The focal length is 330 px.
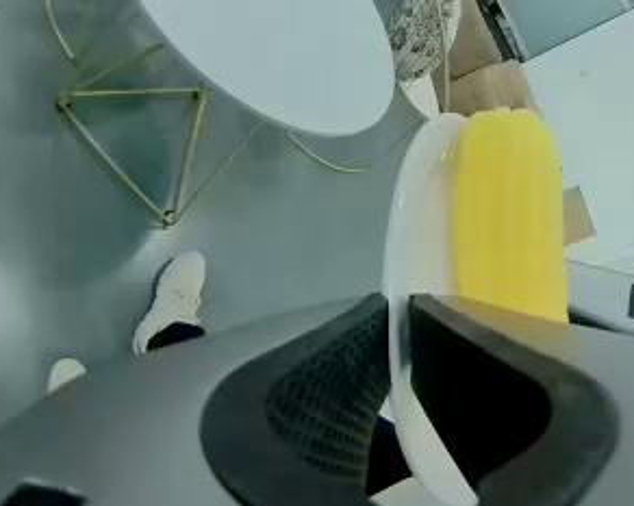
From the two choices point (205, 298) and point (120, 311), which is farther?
point (205, 298)

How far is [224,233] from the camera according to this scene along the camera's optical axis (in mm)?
985

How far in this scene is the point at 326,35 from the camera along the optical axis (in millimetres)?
418

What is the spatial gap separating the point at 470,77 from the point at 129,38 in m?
2.280

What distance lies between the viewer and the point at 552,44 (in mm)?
2307

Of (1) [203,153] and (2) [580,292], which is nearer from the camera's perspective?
(2) [580,292]

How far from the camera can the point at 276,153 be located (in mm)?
1133

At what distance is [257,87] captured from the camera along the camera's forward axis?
1.029 feet

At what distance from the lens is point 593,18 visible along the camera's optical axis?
1.917 metres

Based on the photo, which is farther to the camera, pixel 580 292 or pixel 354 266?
pixel 354 266

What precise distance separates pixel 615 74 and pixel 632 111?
40.6 cm

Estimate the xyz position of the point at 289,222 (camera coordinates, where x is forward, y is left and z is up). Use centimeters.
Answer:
(114.2, 9.3, 10.0)

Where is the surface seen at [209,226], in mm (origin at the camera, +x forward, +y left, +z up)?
(954, 303, 64)

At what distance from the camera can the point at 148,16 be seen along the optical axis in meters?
0.237

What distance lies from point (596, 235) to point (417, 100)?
124.36 inches

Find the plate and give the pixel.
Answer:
(422, 235)

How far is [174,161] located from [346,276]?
0.715 metres

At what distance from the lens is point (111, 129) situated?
787 mm
